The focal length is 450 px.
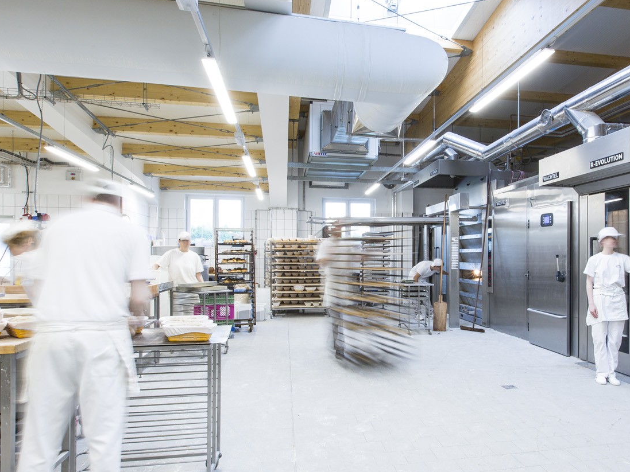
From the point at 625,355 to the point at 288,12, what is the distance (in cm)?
478

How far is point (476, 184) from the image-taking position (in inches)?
348

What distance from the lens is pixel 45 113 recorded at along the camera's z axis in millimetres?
7600

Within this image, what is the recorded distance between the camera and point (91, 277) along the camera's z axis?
7.00 ft

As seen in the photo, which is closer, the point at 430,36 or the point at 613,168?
the point at 613,168

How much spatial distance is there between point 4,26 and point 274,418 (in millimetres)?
3660

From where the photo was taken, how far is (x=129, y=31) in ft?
13.3

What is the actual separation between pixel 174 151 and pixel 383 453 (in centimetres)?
945

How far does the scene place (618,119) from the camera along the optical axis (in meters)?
7.29

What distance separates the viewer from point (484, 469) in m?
2.46

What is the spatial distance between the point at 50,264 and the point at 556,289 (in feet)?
17.8

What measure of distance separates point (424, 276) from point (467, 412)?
4268 millimetres

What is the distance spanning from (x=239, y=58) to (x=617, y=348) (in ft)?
14.8

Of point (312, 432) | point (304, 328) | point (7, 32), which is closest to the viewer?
point (312, 432)

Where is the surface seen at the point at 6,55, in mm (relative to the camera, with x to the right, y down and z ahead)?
(-2375, -1407, 4108)

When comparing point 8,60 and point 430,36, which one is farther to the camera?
point 430,36

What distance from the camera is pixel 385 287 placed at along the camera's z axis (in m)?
4.85

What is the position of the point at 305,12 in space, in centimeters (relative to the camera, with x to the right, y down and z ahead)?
(-5, -213, 453)

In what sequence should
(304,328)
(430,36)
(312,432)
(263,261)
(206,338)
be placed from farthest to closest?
(263,261) > (304,328) > (430,36) > (312,432) > (206,338)

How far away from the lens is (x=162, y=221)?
14.0m

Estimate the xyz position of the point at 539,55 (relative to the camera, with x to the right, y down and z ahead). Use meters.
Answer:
(2.03, -1.63, 3.86)

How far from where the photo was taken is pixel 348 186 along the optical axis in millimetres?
12981
